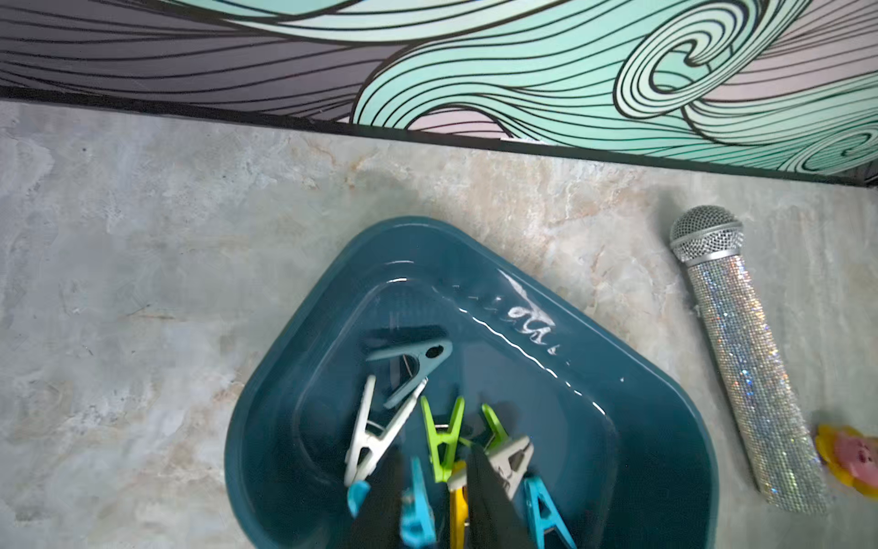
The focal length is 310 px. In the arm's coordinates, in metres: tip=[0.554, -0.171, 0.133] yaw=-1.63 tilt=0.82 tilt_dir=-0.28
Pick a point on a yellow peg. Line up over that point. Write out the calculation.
Yellow peg: pixel (458, 509)
Where the gripper would land: (395, 421)
Offset right in the image ≈ 0.042 m
Offset up in the image ≈ -0.051 m
Image right, in the arm's axes = (cos(yaw), sin(yaw)) = (cos(-1.63), sin(-1.63)) = (-0.059, -0.998)
Image up, in the arm's axes = (-sin(yaw), cos(yaw)) = (0.998, -0.059)
Move = offset right · image right + offset up · image up = 0.042 · (-0.059, -0.998) + (-0.051) · (0.998, -0.059) = (-0.053, -0.039) m
Target = tip + move = (0.554, -0.171) + (-0.053, -0.039) = (0.501, -0.210) m
Length of the move = √((-0.053)² + (-0.039)²) = 0.066 m
Already lined up (within 0.02 m)? 0.066 ≥ 0.02, so no
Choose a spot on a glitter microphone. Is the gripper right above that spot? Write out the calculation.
Glitter microphone: pixel (746, 371)
Where the gripper would land: (395, 421)
Offset right in the image ≈ 0.283 m
Offset up in the image ≈ 0.029 m
Image right, in the arm's axes = (cos(yaw), sin(yaw)) = (cos(-1.63), sin(-1.63)) = (-0.059, -0.998)
Image up, in the arm's axes = (-sin(yaw), cos(yaw)) = (0.998, -0.059)
Move = offset right · image right + offset up · image up = 0.283 · (-0.059, -0.998) + 0.029 · (0.998, -0.059) = (0.012, -0.284) m
Target = tip + move = (0.554, -0.171) + (0.012, -0.284) = (0.566, -0.455) m
Length of the move = √(0.012² + (-0.284)²) = 0.284 m
Lined up (within 0.02 m)? 0.284 ≥ 0.02, so no
